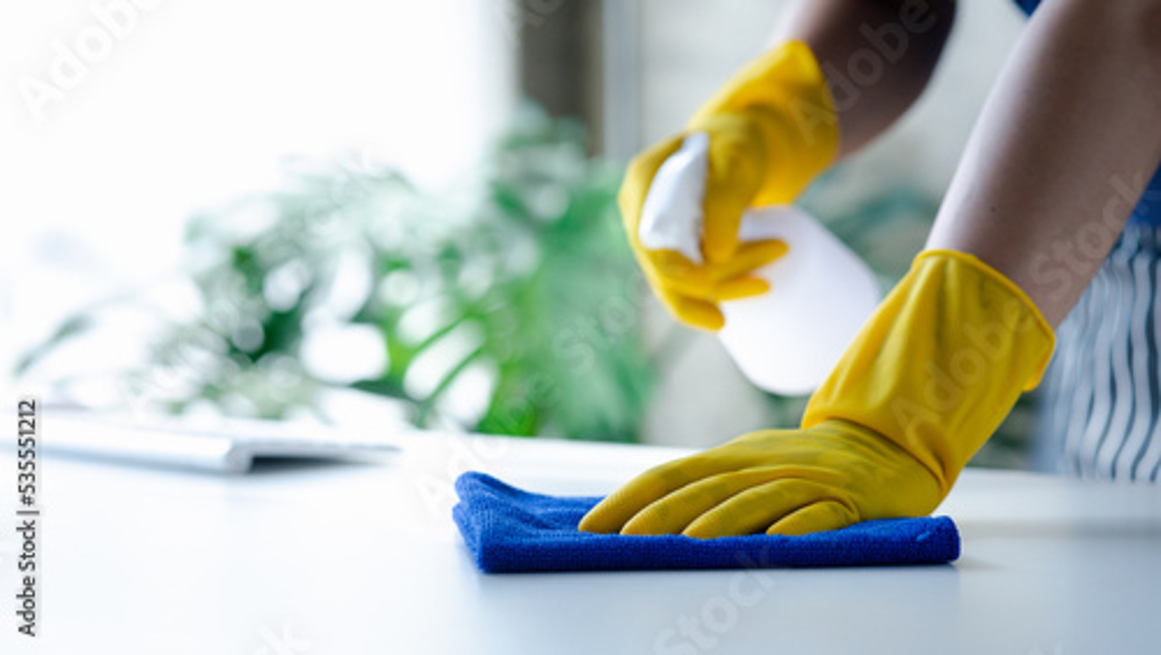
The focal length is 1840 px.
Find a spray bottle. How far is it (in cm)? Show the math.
Location: (797, 279)
Edge pixels: (662, 166), (841, 354)
Size in pixels = √((841 − 662)² + (354 − 166)²) = 260 px
Real size ≈ 17.3 cm
Distance from the camera = focal length × real size / size in pixels = 1840 × 17.3 / 260 = 122.4 cm
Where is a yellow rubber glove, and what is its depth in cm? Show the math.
Location: (864, 419)
Edge pixels: (586, 530), (1041, 317)
Size in pixels = √((1041 − 586)² + (530 − 317)²) = 502 px
Real size ≈ 27.2 cm
Distance from the camera = focal length × real size / size in pixels = 1840 × 27.2 / 502 = 99.7 cm
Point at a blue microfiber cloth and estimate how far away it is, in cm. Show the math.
Location: (565, 546)
Edge pixels: (458, 523), (955, 551)
Size in pixels = √((955 − 458)² + (551 − 523)²) = 498 px
Real size ≈ 22.8 cm
Distance from the camera = focal length × real size / size in pixels = 1840 × 22.8 / 498 = 84.2 cm
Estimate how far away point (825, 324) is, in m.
1.215
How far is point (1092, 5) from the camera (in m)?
1.042
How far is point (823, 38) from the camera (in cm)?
140.3
